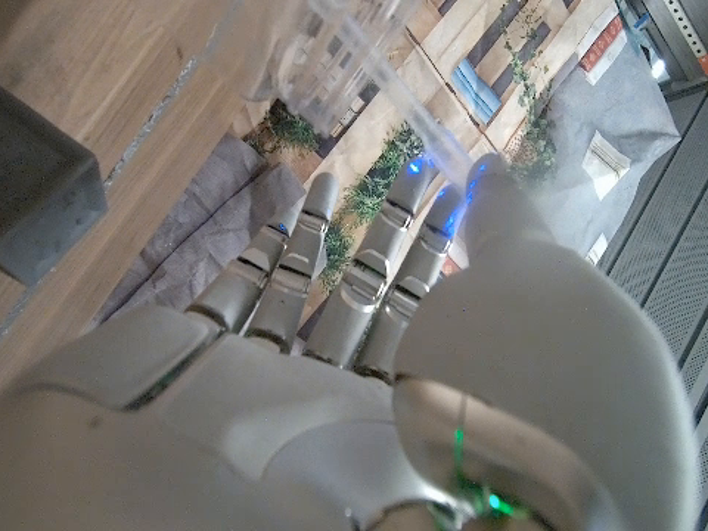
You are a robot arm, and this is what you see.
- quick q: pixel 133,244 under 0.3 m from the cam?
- no
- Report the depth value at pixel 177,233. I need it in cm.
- 55.1 cm
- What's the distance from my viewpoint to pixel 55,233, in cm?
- 15.2 cm
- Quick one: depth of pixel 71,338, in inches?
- 18.5 in
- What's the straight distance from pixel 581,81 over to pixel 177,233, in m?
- 0.930 m
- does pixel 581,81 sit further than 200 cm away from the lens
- no
